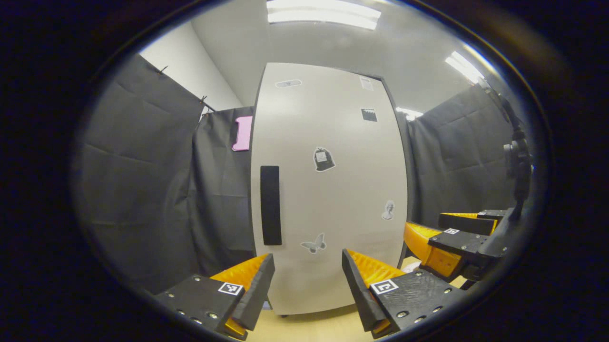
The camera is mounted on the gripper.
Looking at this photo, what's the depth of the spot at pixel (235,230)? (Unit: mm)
837
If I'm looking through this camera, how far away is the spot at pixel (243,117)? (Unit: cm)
111.2
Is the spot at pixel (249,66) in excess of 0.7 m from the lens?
Yes.
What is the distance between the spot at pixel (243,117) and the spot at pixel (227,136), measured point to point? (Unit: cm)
22.7
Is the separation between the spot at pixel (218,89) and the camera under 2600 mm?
Yes.
